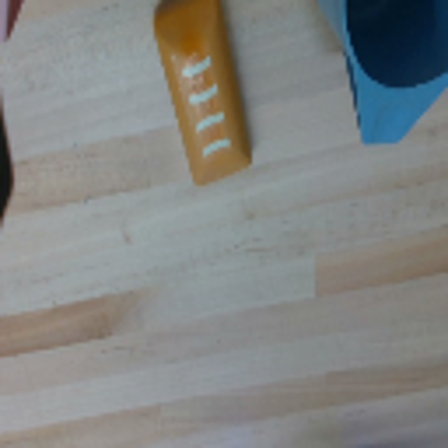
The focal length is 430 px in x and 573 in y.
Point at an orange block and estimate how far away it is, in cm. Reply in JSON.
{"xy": [190, 36], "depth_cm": 30.1}
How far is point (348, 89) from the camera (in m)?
0.331
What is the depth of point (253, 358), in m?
0.428
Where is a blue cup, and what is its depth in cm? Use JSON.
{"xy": [397, 50], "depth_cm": 26.2}
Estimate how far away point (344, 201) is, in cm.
36.5
